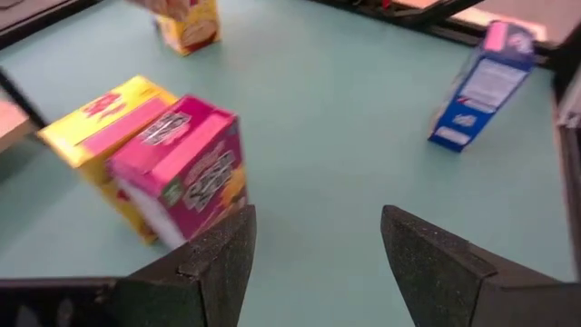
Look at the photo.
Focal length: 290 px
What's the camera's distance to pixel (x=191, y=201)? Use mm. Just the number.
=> 187
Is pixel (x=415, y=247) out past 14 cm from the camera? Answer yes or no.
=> No.
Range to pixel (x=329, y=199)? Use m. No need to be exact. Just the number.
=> 0.30
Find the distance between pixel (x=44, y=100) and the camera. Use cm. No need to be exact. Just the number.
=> 36
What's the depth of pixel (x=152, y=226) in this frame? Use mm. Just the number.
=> 243
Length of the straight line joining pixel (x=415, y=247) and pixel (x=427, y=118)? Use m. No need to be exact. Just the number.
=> 0.34
